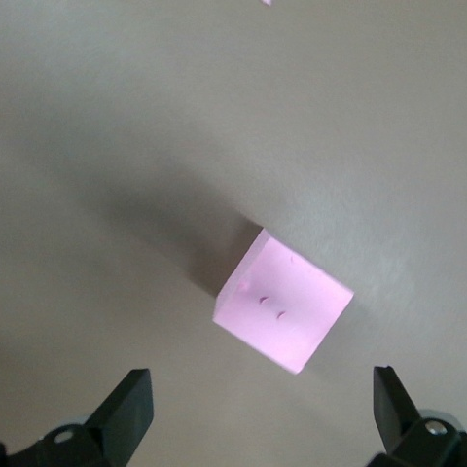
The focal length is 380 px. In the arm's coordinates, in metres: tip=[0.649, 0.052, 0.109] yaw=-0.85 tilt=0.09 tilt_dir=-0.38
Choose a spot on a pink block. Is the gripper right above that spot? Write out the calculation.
Pink block: at (280, 304)
Going straight down, the gripper lands at: (261, 330)
Gap right in the image ≈ 0.012 m
Gap up in the image ≈ 0.015 m
Image right, in the arm's axes = (cos(yaw), sin(yaw)) = (cos(-0.85), sin(-0.85)) = (0.660, -0.751)
Image up, in the arm's axes = (-sin(yaw), cos(yaw)) = (0.751, 0.660)
Move = gap right × image right + gap up × image up = 0.012 × (0.660, -0.751) + 0.015 × (0.751, 0.660) = (0.019, 0.001) m
Goal = tip + move = (0.649, 0.052) + (0.019, 0.001) = (0.668, 0.053) m
Distance to move = √(0.019² + 0.001²) = 0.019 m
Lined up (within 0.02 m)? 0.019 < 0.02, so yes
